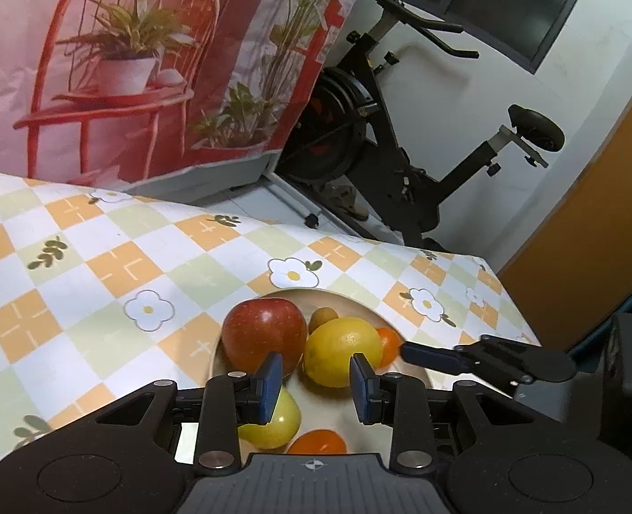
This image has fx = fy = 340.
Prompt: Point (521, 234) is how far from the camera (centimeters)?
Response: 123.6 cm

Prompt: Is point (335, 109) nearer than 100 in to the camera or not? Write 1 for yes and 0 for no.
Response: 1

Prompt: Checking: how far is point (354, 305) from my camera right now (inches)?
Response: 12.7 in

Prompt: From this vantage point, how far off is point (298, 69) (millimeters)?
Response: 1001 mm

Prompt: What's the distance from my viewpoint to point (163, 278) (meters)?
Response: 0.289 m

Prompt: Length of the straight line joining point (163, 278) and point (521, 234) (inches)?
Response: 54.8 in

